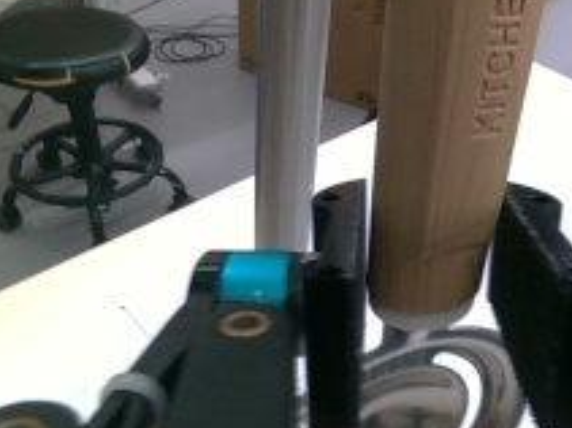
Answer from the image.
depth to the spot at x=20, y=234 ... 142 cm
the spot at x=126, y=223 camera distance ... 145 cm
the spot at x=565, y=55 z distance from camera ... 232 cm
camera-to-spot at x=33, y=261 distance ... 136 cm
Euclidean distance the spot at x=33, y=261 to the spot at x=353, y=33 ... 105 cm
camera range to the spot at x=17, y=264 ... 136 cm
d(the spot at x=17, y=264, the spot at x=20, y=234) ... 9 cm
